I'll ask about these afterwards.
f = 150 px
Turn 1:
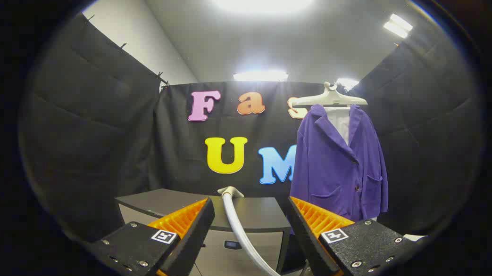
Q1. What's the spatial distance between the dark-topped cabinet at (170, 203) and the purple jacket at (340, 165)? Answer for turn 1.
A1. approx 61 cm

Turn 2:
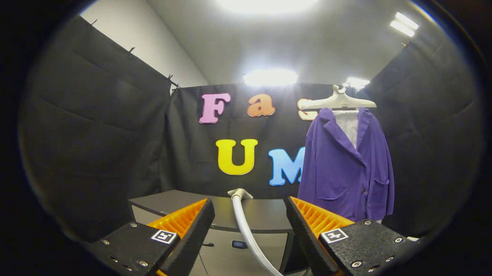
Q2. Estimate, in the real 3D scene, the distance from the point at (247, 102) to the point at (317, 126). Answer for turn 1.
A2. ~82 cm

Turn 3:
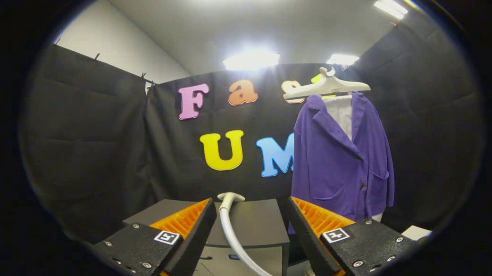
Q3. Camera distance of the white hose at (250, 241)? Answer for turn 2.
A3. The depth is 27 cm.

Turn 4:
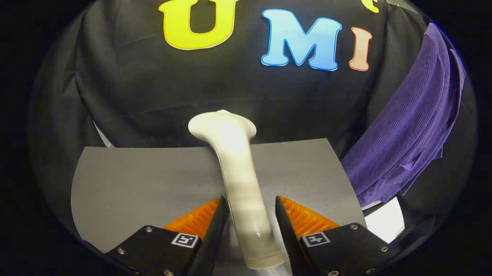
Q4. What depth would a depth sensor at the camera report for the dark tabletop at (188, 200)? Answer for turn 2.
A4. The camera is 52 cm from the dark tabletop at (188, 200).

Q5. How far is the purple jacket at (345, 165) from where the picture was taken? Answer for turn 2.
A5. About 48 cm from the camera.

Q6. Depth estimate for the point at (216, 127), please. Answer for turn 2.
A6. About 119 cm from the camera.

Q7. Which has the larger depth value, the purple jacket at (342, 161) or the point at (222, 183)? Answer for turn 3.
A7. The point at (222, 183) is further away.

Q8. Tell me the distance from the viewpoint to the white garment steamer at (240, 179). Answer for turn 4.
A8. 16 cm, roughly.

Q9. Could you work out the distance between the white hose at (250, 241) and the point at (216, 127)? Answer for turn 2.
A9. ~102 cm

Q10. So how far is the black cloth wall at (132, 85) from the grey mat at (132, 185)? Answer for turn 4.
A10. Close to 50 cm.

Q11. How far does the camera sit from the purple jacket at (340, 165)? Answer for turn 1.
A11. I'd say 48 cm.

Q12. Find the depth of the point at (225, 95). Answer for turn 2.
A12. Approximately 129 cm.

